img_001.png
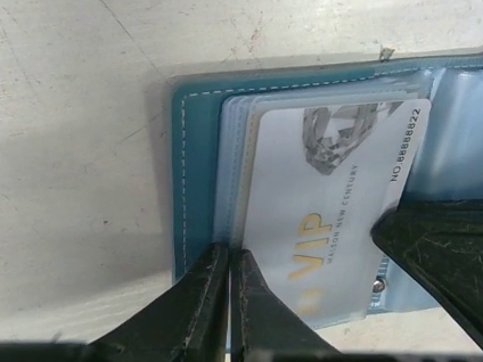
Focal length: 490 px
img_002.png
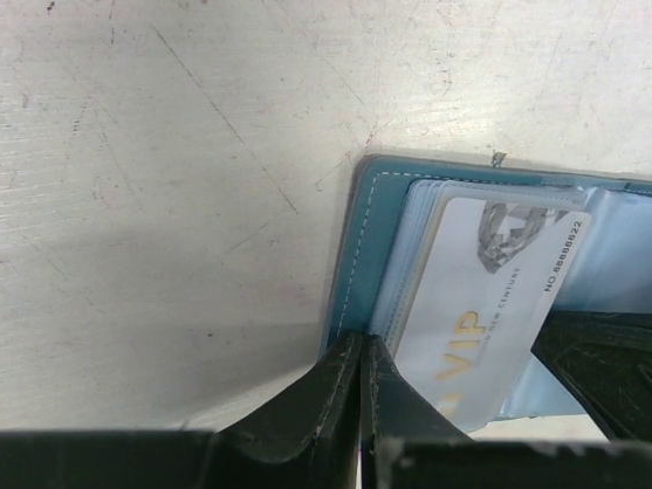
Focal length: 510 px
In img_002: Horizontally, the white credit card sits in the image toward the right.
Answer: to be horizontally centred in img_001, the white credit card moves left.
